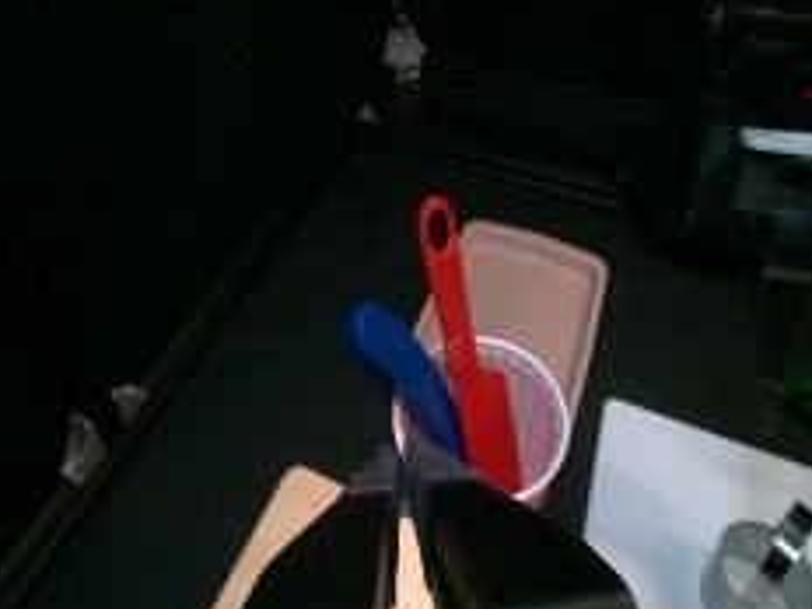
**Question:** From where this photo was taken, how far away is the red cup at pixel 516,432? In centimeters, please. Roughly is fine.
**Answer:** 35 centimeters.

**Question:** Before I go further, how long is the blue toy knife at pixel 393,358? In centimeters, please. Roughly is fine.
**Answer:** 9 centimeters.

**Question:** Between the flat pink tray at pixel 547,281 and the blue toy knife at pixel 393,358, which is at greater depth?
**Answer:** The flat pink tray.

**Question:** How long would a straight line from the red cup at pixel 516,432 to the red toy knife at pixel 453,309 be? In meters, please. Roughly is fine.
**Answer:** 0.08 meters.

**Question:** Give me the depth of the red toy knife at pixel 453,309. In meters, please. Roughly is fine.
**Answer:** 0.31 meters.

